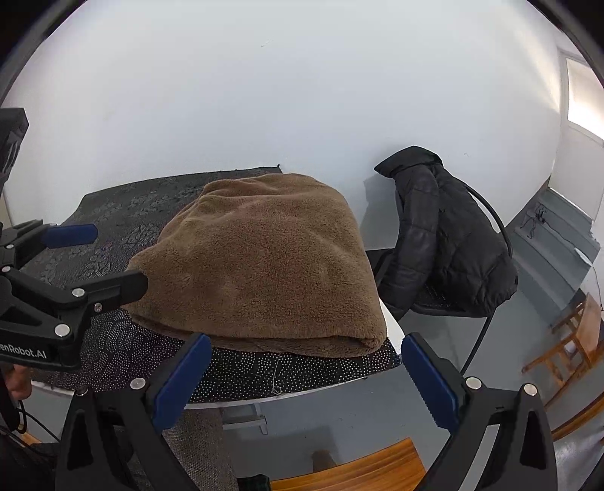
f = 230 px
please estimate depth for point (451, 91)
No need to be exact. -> 638 millimeters
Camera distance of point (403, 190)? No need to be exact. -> 614 millimeters
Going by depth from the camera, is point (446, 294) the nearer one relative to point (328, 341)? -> no
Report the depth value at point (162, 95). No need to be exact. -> 496 millimeters
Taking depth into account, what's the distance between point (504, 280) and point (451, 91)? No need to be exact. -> 795 millimeters
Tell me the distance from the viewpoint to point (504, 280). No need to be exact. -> 392 millimeters
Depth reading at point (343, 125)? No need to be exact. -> 712 millimeters
